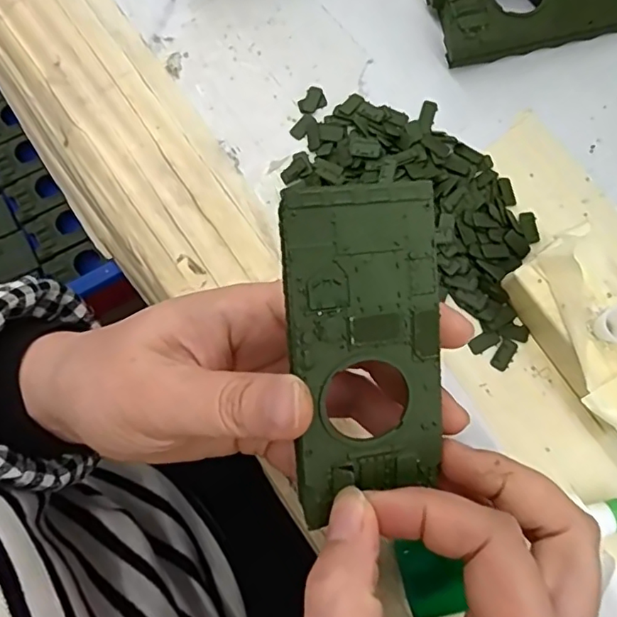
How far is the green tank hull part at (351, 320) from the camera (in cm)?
16.6
